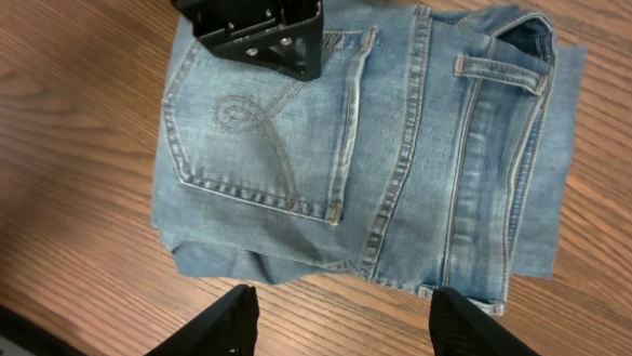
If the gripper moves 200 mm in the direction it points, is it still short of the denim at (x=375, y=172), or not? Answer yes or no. no
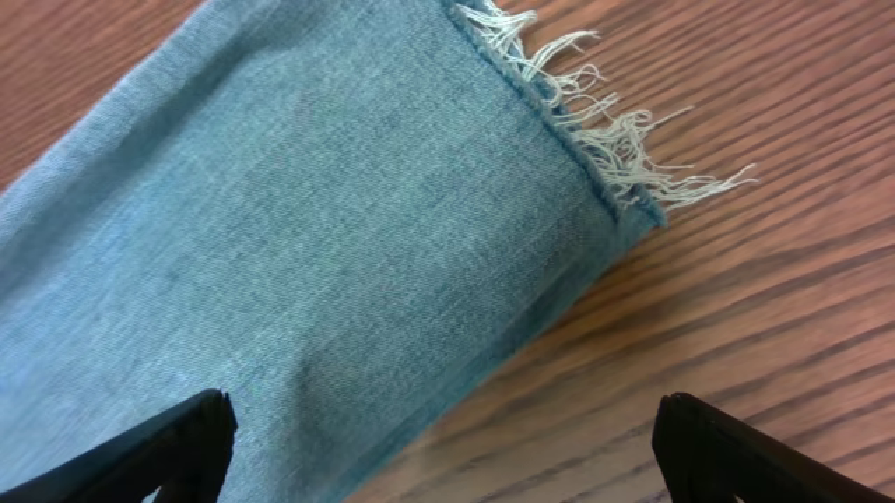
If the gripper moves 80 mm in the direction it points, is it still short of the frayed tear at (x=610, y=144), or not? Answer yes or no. no
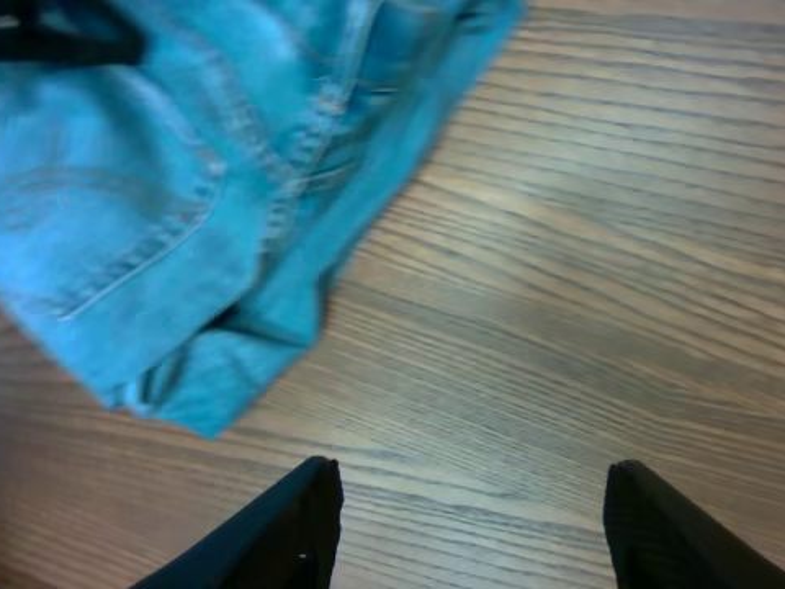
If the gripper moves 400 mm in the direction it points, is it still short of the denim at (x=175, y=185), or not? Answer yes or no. no
